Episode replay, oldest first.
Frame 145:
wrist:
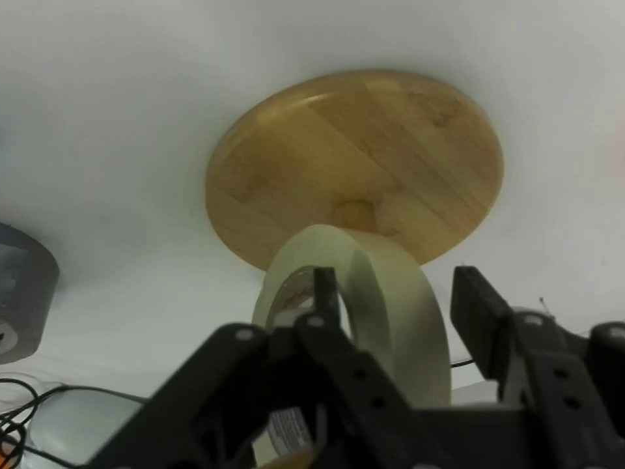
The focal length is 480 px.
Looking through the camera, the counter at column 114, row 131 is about nine inches away.
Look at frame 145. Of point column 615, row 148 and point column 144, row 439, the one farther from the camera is point column 615, row 148.
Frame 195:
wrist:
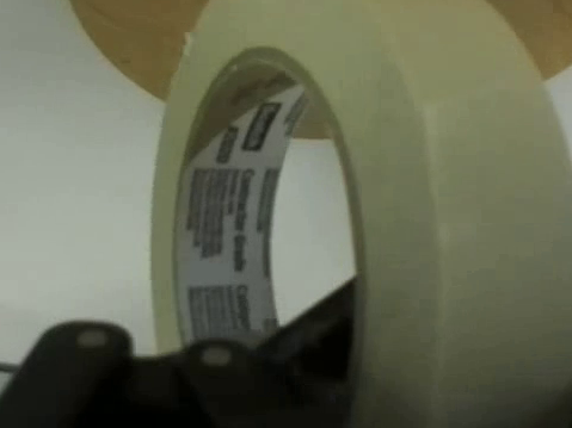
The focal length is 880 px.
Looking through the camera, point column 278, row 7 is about six inches away.
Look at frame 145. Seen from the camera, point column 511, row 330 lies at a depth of five inches.
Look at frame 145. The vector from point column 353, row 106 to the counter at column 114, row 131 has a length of five inches.
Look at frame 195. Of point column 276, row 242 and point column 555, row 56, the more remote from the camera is point column 276, row 242.
